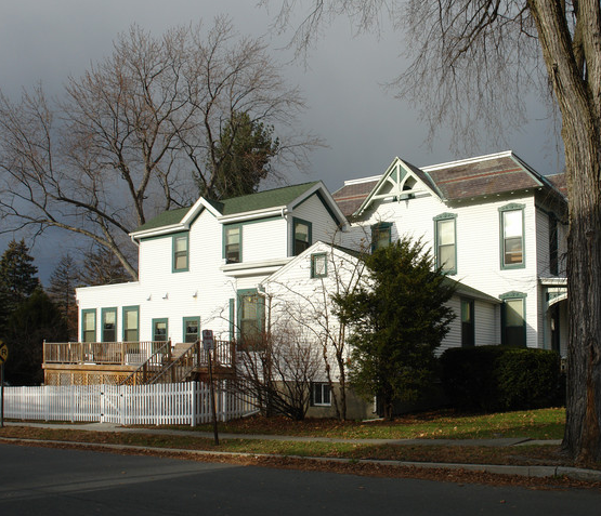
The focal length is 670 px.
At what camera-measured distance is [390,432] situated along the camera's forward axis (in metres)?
15.4

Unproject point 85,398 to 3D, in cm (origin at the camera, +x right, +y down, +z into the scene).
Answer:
(-717, 469, 2253)

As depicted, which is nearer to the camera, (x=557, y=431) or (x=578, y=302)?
(x=578, y=302)

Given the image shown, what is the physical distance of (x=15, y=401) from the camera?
25.2 m

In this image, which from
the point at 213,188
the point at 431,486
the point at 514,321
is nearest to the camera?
the point at 431,486

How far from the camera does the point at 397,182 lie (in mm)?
26651

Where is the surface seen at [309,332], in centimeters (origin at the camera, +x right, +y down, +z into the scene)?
(26, 221, 1983)

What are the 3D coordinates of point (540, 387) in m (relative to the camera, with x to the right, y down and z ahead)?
(7.03, 3.80, 19.48)

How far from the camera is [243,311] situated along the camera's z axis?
80.3 feet

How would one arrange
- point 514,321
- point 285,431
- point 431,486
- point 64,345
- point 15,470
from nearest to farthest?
point 431,486 → point 15,470 → point 285,431 → point 514,321 → point 64,345

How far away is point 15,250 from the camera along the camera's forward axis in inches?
2708

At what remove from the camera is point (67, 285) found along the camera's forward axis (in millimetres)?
72064

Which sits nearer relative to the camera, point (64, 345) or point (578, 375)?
point (578, 375)

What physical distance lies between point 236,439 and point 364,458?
438 centimetres

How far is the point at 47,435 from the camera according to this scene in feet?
62.2

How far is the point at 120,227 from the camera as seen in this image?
1562 inches

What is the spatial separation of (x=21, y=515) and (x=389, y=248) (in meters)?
11.8

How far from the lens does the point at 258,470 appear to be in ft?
39.1

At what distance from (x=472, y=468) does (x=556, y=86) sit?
20.8ft

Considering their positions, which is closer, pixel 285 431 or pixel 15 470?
pixel 15 470

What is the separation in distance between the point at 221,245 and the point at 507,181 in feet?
37.4

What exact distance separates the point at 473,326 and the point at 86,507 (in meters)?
17.0

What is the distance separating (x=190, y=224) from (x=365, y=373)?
45.1 ft
